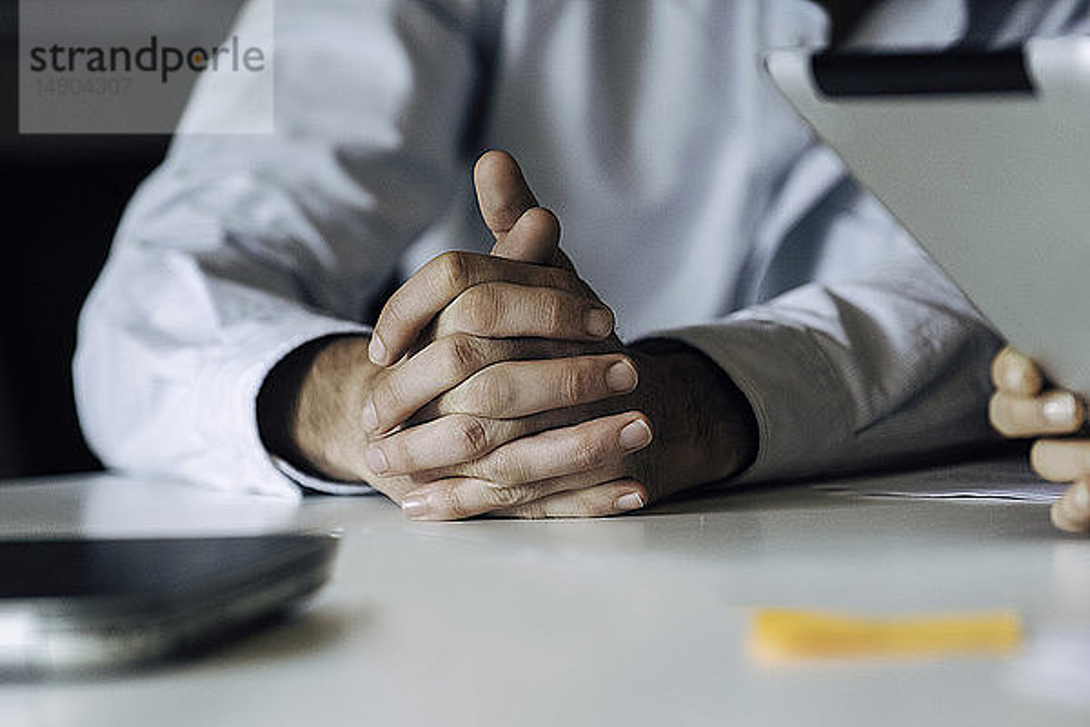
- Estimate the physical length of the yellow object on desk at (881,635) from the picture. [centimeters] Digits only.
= 9.1
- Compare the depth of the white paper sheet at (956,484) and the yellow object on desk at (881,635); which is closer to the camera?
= yellow object on desk
